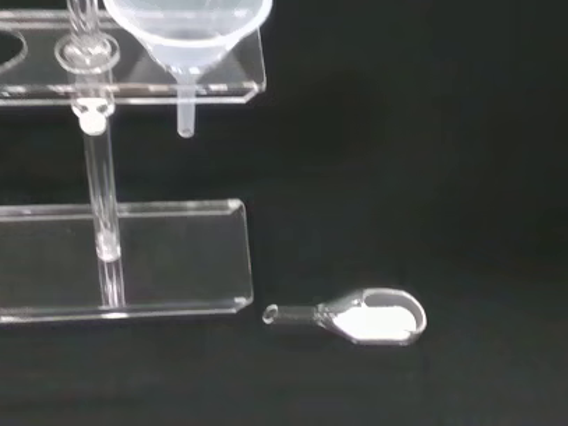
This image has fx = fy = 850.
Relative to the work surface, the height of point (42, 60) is 18.4 cm.
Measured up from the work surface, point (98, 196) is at 7.2 cm.
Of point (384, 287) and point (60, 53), point (60, 53) is higher.
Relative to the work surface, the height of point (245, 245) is 0.0 cm.
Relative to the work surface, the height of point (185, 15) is 19.9 cm.
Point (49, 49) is 18.4 cm above the work surface.
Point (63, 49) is 18.5 cm above the work surface.
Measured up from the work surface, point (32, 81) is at 18.2 cm.
